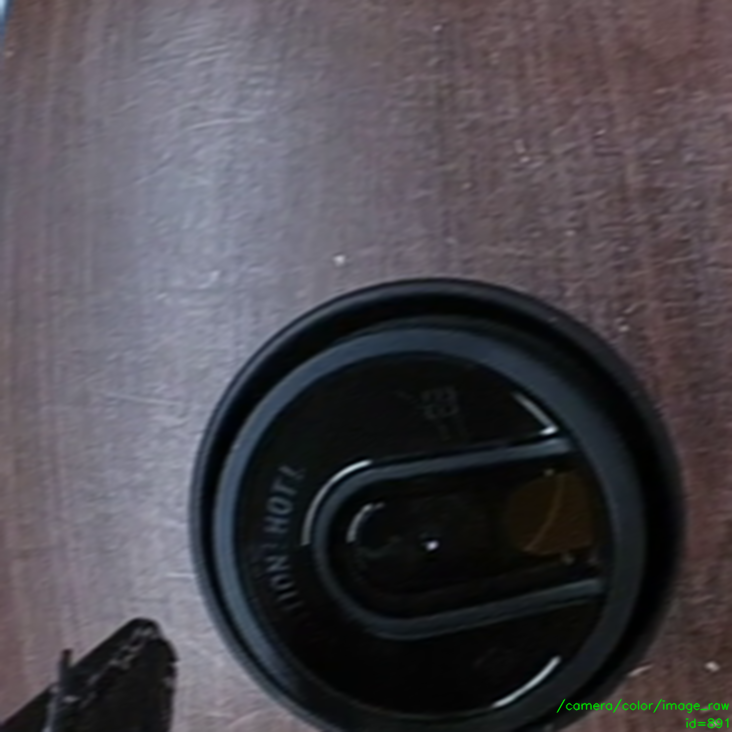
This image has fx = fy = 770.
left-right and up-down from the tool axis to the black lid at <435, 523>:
left 9 millimetres / up 2 millimetres
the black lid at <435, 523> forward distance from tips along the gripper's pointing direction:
30 millimetres
